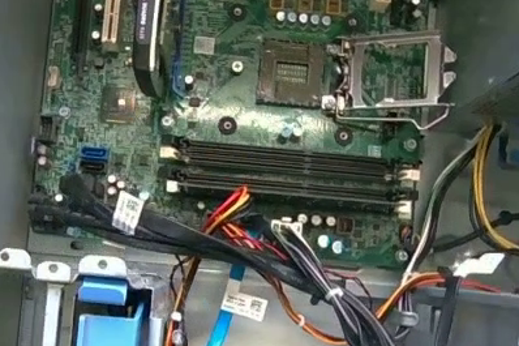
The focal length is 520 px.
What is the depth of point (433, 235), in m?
0.33
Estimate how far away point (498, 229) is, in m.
0.34
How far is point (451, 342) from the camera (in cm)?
26.7
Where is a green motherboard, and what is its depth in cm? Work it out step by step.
Position in the image: (279, 73)
Opposite edges: (48, 59), (435, 103)
Apparent size = √((435 - 48)² + (103 - 59)²) = 389 px
Real size ≈ 24.4 cm
Depth = focal length · real size / apparent size = 520 · 24.4 / 389 = 32.6 cm
